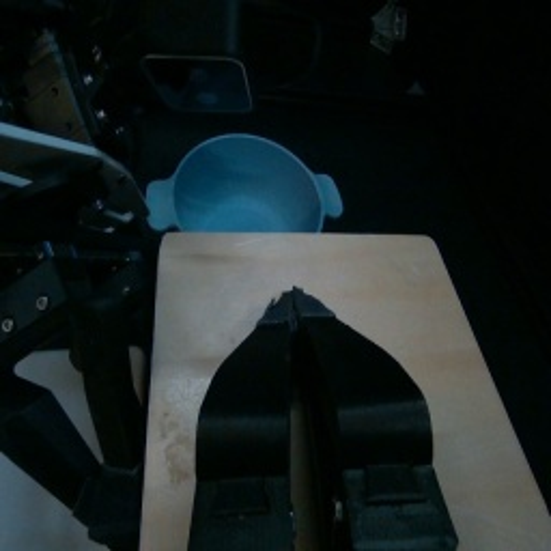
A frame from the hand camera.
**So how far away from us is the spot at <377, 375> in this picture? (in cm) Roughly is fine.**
8

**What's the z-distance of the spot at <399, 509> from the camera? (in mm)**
68

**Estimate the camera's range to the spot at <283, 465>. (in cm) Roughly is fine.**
7

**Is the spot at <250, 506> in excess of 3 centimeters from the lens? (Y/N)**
Y.

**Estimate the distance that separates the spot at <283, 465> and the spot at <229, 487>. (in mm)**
12

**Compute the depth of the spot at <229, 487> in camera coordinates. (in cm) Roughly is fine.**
7

